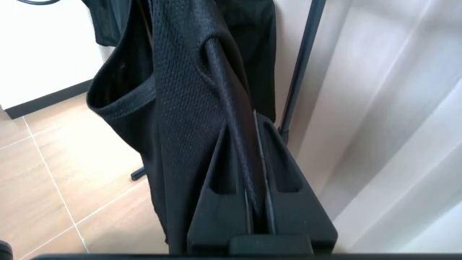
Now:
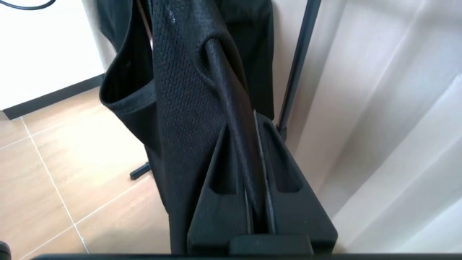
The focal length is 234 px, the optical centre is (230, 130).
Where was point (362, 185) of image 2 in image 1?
[363, 189]
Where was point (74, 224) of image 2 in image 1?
[75, 224]
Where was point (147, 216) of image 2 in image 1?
[148, 217]
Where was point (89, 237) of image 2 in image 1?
[89, 237]
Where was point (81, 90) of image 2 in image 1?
[82, 91]
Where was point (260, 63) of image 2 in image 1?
[262, 66]
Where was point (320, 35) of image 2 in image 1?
[323, 39]
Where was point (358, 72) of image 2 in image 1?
[360, 76]
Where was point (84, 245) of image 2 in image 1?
[85, 245]
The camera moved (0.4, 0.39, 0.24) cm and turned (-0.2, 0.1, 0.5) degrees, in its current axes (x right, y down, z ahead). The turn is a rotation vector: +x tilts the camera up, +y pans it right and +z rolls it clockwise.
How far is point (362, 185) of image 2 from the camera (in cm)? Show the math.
Match in image 1: (363, 189)
Lens distortion: small
Corrected for the turn = (363, 189) rotated by (0.2, -0.1, -0.5) degrees = (363, 187)
Disparity in y = 187 - 185 = 2 px, too small to triangulate
Depth ≈ 71.4 cm
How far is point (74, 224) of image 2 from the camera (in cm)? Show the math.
Match in image 1: (75, 224)
Lens distortion: small
Corrected for the turn = (75, 224) rotated by (0.2, -0.1, -0.5) degrees = (75, 225)
Disparity in x = 75 - 74 = 1 px, too small to triangulate
Depth ≈ 107.6 cm
